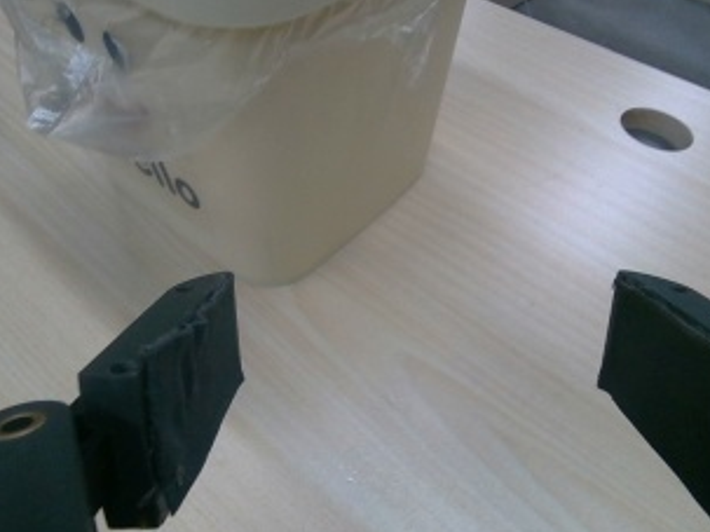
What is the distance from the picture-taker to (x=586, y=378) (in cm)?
22.2

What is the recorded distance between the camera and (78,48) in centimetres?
18.5

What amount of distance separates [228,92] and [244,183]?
44mm

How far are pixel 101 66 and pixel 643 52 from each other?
76.65 inches

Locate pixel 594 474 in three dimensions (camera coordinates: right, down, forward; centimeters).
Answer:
(9.4, 8.2, 19.7)

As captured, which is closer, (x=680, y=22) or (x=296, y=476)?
(x=296, y=476)

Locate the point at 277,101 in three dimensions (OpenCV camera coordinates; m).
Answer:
(-0.025, -0.053, 0.164)

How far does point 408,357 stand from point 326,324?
0.040m

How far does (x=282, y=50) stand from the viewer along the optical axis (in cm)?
14.8

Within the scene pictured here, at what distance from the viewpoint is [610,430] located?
208mm

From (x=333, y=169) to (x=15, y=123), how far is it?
22.6 centimetres

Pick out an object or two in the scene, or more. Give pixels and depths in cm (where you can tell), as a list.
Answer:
- clear plastic liner (113, 71)
- cream bin (324, 158): 20.3 cm

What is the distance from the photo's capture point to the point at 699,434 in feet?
0.234

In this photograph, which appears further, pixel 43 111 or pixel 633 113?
pixel 633 113

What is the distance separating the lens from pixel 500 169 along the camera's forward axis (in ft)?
1.005

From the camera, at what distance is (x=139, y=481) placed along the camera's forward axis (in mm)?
67

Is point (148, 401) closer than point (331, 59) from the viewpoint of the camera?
Yes

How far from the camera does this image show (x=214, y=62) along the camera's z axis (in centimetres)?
14.7
